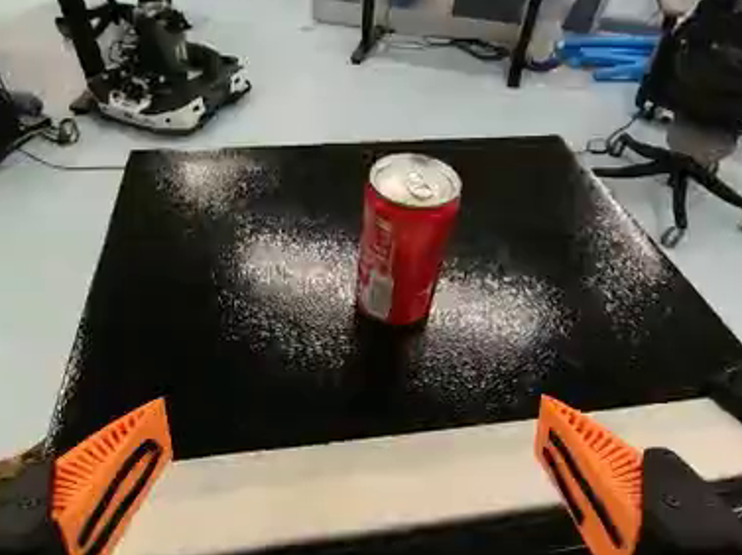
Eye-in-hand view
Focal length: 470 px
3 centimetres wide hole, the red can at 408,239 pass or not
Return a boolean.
false

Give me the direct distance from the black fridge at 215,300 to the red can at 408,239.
15.1 centimetres

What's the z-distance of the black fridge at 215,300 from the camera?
34.2 centimetres

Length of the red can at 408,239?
11.5 centimetres

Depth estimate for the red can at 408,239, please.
27.8 centimetres

